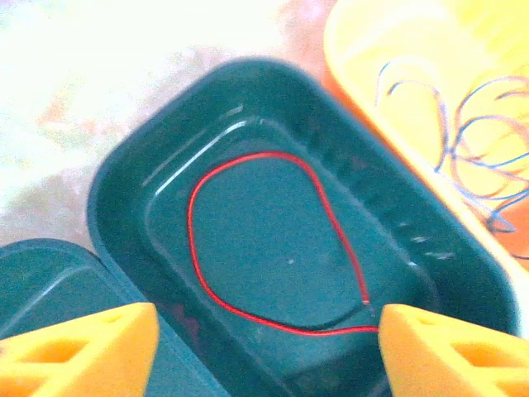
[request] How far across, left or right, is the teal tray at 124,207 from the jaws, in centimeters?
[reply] Left: 9.5 cm.
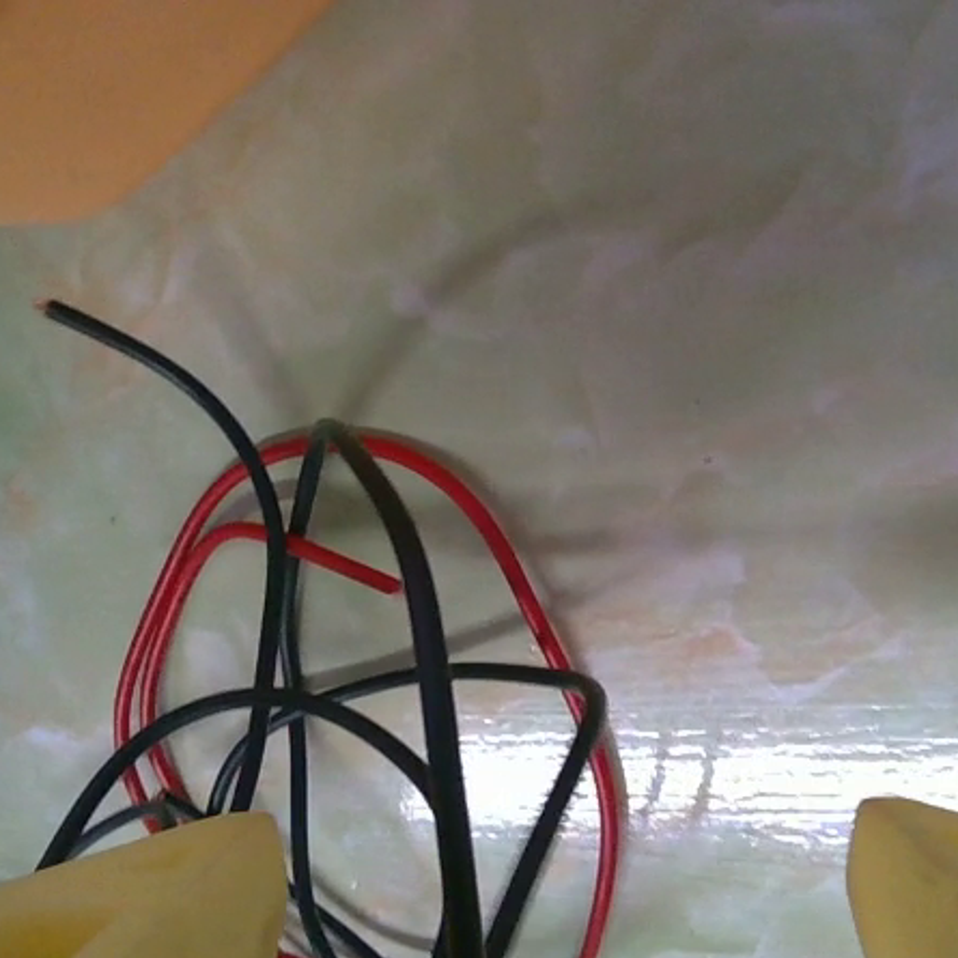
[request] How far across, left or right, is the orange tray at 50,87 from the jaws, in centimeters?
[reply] Left: 6.1 cm.
